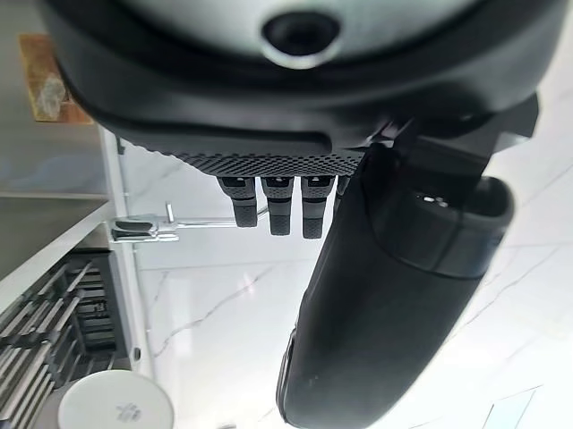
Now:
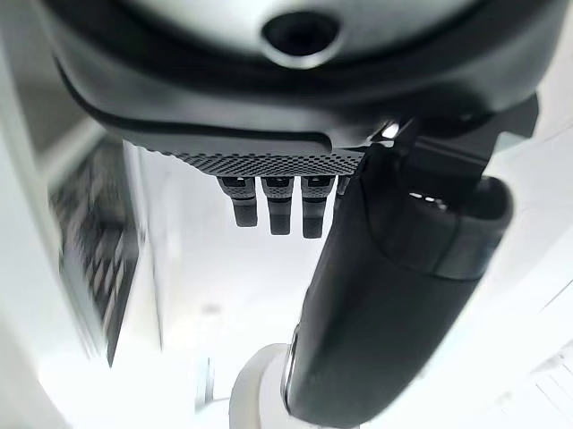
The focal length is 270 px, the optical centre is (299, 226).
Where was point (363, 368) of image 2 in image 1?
on the gripper
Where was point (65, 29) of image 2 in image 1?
on the gripper
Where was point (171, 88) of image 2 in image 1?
on the gripper
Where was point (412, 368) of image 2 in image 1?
on the gripper
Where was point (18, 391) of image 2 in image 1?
out of view
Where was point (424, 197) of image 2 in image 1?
on the gripper
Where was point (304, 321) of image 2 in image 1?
on the gripper
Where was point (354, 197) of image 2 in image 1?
on the gripper
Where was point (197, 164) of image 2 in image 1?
on the gripper
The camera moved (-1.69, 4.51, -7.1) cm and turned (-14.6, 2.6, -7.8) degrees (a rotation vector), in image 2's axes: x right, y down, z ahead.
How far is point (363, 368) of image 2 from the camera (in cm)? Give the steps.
Match in image 1: it moves with the camera, so can't triangulate
Depth ≈ 6.7 cm
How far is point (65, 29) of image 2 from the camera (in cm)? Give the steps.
Match in image 1: it moves with the camera, so can't triangulate
Depth ≈ 4.2 cm
